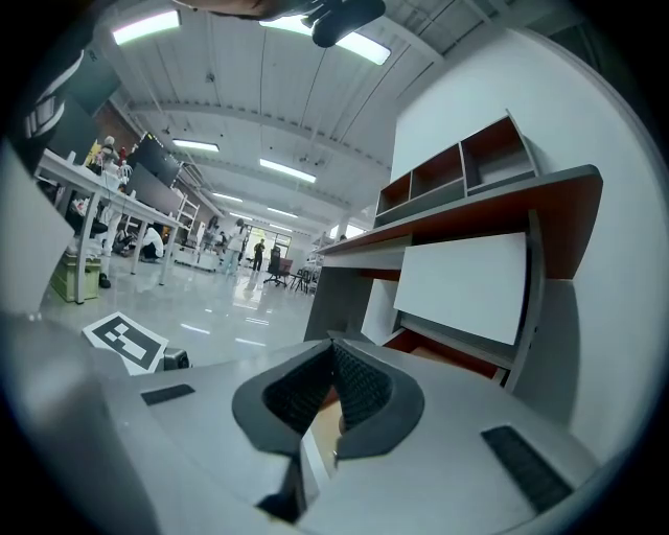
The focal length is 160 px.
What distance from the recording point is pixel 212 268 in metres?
3.329

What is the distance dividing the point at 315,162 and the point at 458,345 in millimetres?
3714

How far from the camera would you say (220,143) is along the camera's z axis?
8.636 ft

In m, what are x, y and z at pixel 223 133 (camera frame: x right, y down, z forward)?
(-2.280, -2.694, 2.320)

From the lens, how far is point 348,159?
2.655 metres

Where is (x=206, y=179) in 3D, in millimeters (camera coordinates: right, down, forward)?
(-4142, -2751, 3992)

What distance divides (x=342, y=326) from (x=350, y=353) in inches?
34.71

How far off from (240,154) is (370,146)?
2974 mm

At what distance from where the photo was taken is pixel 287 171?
294.5 centimetres

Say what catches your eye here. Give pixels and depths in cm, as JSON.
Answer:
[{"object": "drawer", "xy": [452, 361], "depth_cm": 21.4}]

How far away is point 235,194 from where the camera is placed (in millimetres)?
4363

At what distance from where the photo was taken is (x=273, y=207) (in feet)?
14.944

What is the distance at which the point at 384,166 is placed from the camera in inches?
108.01

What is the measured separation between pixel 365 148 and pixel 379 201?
2146 mm

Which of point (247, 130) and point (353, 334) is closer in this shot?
point (353, 334)

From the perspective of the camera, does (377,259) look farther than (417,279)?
Yes

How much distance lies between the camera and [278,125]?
6.688 ft

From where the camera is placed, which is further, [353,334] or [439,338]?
[353,334]
